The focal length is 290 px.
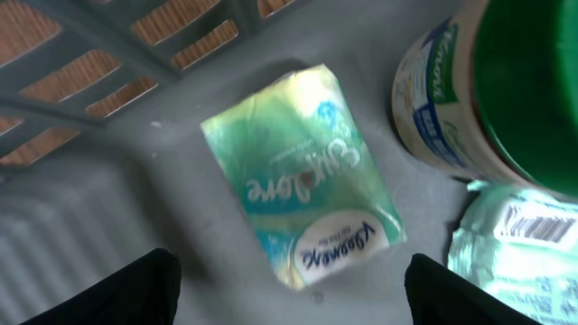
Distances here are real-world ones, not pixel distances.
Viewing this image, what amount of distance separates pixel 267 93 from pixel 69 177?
101mm

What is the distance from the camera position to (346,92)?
12.9 cm

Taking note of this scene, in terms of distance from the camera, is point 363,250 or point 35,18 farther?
point 363,250

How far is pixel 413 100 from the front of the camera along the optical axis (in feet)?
0.334

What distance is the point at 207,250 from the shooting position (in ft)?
0.447

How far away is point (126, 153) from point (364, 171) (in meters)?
0.104

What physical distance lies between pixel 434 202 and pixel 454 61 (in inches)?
2.98

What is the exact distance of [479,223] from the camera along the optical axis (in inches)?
4.80

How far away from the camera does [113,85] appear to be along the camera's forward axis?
0.317 ft

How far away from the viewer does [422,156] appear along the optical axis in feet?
0.393

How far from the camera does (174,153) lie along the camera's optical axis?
133mm

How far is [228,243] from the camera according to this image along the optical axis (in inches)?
5.34

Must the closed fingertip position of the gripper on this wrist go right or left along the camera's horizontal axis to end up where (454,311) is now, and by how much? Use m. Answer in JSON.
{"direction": "right", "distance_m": 0.040}

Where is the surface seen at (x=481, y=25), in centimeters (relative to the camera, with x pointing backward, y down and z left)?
(-6.5, -3.1, -4.3)

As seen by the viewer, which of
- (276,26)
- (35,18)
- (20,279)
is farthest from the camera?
(20,279)

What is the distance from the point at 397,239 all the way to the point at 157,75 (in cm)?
10.8

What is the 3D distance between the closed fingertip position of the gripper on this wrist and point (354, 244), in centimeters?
2.8

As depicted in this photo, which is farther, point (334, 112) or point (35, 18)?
point (334, 112)

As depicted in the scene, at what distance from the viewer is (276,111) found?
0.102 meters

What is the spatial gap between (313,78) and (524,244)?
0.344 feet

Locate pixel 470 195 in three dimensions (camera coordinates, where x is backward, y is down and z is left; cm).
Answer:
(-13.2, 1.4, -8.1)

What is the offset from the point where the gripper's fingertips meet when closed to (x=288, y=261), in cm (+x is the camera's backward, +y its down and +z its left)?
(-1.3, 0.3, 0.0)

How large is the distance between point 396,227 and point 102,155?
12.8 cm

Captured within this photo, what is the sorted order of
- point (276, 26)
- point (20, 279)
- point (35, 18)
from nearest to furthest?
point (35, 18), point (276, 26), point (20, 279)

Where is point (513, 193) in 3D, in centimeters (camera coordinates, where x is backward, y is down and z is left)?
(-11.3, 1.2, -8.7)

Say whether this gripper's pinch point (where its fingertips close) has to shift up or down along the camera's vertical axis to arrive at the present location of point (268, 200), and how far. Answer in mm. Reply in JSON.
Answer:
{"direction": "up", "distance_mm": 20}

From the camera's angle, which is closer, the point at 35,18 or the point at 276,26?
the point at 35,18
